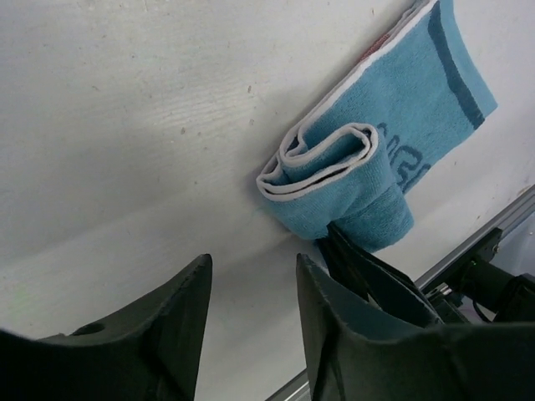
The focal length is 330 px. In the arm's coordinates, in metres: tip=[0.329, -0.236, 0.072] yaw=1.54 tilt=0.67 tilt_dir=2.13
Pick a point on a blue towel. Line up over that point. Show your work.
Blue towel: at (415, 96)
Where the gripper would land: (201, 203)
Offset right in the image ~ 0.164 m
Offset up in the image ~ 0.051 m
Image right, in the arm's axes = (cos(yaw), sin(yaw)) = (cos(1.54), sin(1.54)) = (0.031, 1.000)
Image up, in the arm's axes = (-sin(yaw), cos(yaw)) = (-1.000, 0.031)
Move = offset right * image right + offset up * image up = 0.164 * (0.031, 1.000) + 0.051 * (-1.000, 0.031) = (-0.046, 0.166) m
Goal = tip + move = (0.329, -0.236) + (-0.046, 0.166) = (0.283, -0.070) m
Distance to move = sqrt((-0.046)**2 + 0.166**2) = 0.172 m
Lined up already (within 0.02 m)? 0.172 >= 0.02, so no
